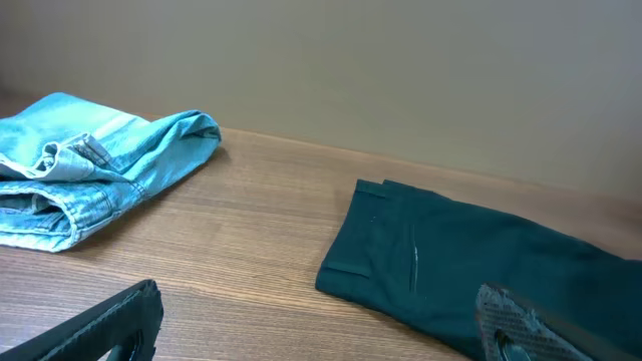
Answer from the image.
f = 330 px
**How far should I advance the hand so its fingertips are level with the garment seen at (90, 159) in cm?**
21.5 cm

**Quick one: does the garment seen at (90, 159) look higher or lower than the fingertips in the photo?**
higher

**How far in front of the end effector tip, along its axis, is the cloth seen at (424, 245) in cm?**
25.9 cm

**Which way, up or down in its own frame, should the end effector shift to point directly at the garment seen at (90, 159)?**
down

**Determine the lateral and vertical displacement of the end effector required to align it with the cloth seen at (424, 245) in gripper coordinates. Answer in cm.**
right 12.9 cm and down 17.8 cm

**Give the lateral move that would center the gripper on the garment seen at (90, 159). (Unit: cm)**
left 22.0 cm

